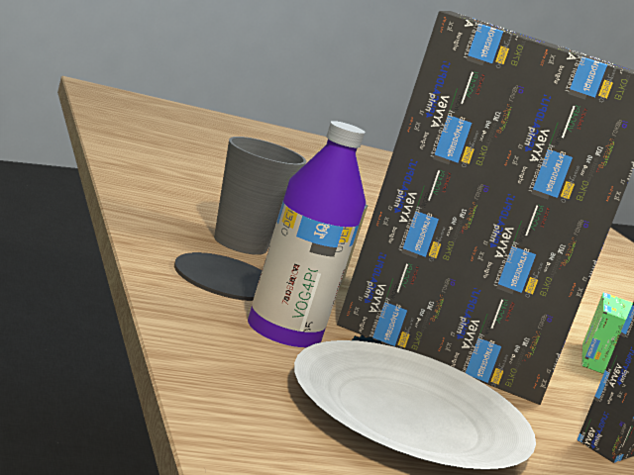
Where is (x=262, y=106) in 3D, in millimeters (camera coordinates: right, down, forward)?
(-190, -453, 3692)

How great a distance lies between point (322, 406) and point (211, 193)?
0.557 m

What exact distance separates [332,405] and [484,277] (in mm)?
220

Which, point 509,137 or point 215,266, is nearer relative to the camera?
point 509,137

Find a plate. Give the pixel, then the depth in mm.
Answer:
(414, 404), 866 mm

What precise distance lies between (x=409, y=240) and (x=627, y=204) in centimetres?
440.6

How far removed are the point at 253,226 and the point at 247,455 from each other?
1.368 feet

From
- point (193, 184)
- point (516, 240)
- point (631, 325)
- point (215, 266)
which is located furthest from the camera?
point (193, 184)

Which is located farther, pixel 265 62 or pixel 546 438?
pixel 265 62

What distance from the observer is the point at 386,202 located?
0.957 meters

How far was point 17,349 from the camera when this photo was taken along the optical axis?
210.3 centimetres

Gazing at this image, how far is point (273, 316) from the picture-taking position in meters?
0.910

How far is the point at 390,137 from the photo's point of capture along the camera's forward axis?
4089 millimetres

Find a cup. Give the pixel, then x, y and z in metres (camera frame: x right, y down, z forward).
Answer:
[253,193], at (-0.065, -0.045, 1.086)

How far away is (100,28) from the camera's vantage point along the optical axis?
3.239m

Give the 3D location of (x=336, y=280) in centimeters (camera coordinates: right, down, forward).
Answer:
(1.6, 3.7, 91.3)

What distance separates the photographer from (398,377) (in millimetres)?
902

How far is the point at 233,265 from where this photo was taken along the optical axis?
3.458 ft

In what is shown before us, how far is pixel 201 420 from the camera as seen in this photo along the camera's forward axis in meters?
0.743
